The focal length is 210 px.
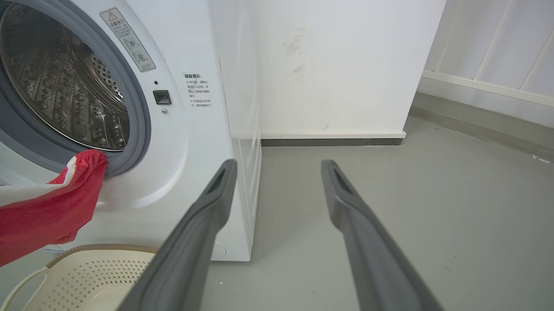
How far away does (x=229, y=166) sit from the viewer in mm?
105

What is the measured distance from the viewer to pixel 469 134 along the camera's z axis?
1115mm

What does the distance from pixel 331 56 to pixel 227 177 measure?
850mm

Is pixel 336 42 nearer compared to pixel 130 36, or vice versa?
pixel 130 36

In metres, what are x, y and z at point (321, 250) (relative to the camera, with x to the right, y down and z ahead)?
(0.134, 0.287, 0.620)

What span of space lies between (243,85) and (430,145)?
101.7 cm

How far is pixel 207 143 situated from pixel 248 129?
0.199 metres

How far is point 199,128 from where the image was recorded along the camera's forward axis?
0.331 metres

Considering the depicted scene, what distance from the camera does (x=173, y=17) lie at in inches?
9.75

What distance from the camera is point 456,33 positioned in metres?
1.143

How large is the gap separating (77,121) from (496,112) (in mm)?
1914

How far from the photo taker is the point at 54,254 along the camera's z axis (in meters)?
0.595

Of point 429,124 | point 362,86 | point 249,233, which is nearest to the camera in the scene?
point 249,233

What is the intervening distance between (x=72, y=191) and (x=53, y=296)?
32.7 cm

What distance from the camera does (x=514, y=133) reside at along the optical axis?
101.0cm

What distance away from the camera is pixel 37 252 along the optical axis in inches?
23.46

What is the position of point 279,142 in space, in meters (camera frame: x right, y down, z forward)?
(0.020, -0.048, 1.064)

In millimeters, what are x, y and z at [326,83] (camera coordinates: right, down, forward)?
(213, -284, 881)

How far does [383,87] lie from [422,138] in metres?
0.430

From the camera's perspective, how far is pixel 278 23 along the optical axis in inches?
30.01

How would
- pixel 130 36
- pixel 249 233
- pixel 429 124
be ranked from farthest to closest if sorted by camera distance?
1. pixel 429 124
2. pixel 249 233
3. pixel 130 36

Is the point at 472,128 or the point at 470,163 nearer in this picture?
the point at 470,163

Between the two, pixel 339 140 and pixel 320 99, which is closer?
pixel 320 99
